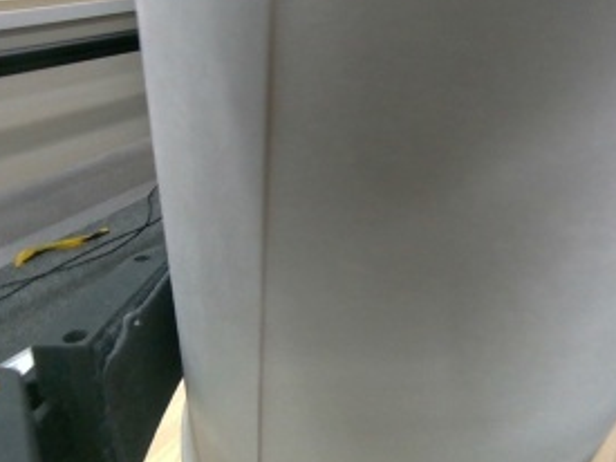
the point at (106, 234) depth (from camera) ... 168 cm
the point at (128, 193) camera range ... 188 cm
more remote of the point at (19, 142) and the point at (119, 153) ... the point at (119, 153)
